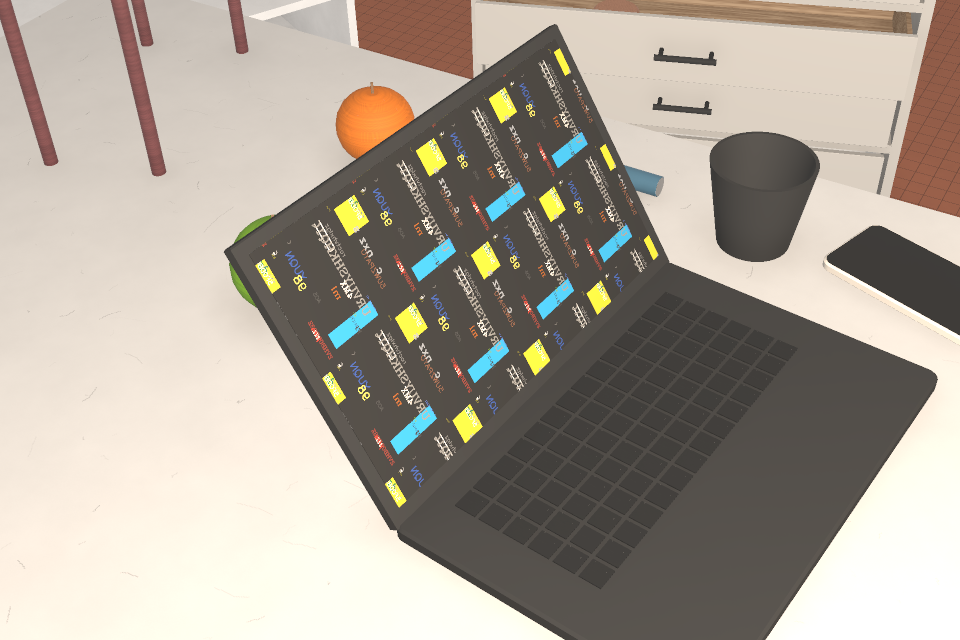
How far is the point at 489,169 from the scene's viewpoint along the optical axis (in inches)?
33.77

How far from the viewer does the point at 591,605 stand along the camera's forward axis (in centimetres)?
73.1

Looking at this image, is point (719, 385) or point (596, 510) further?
point (719, 385)

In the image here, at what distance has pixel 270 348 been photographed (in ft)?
3.045

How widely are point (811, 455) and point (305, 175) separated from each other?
51.9cm

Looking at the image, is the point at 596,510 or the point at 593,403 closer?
the point at 596,510

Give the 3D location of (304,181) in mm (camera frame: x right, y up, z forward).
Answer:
(-156, 123, 1094)

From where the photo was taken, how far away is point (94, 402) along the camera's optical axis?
889 mm

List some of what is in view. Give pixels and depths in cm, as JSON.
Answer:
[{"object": "cup", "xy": [754, 211], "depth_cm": 95.0}]

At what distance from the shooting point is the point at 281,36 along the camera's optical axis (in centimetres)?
129.9

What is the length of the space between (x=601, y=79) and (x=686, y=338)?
4.639ft

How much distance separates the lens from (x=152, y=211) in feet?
3.496

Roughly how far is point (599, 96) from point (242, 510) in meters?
1.601

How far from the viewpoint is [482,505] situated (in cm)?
79.0

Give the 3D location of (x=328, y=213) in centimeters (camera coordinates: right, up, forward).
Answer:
(-9.4, 6.6, 76.5)

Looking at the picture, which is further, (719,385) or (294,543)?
(719,385)

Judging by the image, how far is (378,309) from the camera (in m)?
0.784

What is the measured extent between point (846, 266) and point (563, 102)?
26.3cm
